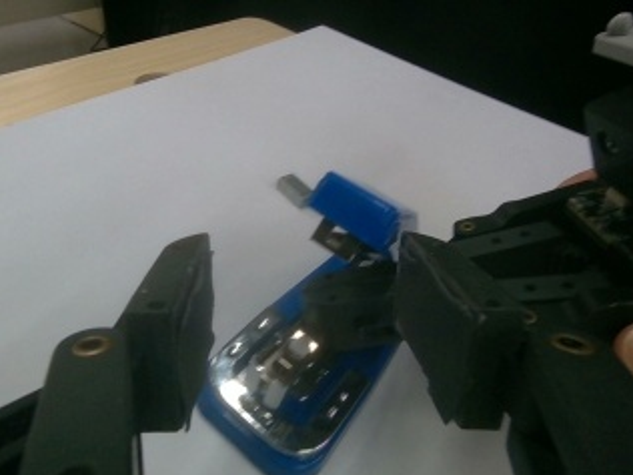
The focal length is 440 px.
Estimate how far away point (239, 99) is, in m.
0.358
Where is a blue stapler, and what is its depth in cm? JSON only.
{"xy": [309, 385], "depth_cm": 15.8}
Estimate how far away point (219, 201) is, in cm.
26.2
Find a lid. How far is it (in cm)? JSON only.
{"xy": [353, 209], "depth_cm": 14.9}
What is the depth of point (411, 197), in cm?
30.5
